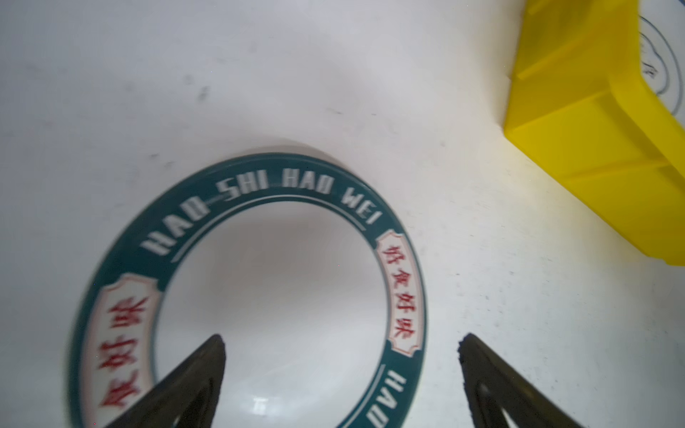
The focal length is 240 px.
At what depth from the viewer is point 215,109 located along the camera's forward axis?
14.5 centimetres

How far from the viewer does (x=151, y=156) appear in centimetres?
12.9

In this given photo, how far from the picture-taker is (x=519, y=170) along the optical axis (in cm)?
25.7

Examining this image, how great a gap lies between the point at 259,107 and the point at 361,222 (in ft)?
0.321

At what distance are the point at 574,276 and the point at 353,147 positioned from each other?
29.6cm

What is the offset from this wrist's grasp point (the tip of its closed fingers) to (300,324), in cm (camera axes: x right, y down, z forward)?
(-2.4, 1.6, 5.5)

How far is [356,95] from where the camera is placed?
187mm

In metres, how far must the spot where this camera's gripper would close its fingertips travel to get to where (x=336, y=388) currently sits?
0.081

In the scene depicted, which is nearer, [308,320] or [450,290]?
[308,320]

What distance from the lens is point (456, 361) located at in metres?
0.193

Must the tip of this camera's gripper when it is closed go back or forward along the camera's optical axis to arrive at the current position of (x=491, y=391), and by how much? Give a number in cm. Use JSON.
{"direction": "back", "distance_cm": 1.8}

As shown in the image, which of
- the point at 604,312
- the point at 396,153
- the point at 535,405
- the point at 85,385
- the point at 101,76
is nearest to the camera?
the point at 535,405

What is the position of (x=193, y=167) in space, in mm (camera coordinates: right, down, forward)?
(-83, -22, 136)

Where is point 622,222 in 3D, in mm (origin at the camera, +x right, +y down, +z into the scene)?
(352, 16, 301)

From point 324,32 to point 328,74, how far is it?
0.032m

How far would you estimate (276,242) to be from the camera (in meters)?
0.149

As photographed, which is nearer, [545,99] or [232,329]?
[232,329]

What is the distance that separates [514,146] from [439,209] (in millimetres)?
133

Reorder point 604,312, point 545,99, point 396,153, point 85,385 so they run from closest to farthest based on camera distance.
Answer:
1. point 85,385
2. point 396,153
3. point 545,99
4. point 604,312

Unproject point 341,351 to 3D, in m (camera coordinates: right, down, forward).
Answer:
(0.000, 0.087, 0.157)

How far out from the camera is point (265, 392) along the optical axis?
0.136 meters

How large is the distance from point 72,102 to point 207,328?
12.5 cm

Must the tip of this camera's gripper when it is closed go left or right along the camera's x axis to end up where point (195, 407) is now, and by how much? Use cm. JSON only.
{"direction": "left", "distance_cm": 4.8}

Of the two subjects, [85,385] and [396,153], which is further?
[396,153]

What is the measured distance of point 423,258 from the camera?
0.192 meters

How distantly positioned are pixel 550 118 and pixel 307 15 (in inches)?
8.66

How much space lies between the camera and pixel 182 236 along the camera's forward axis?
12.4 cm
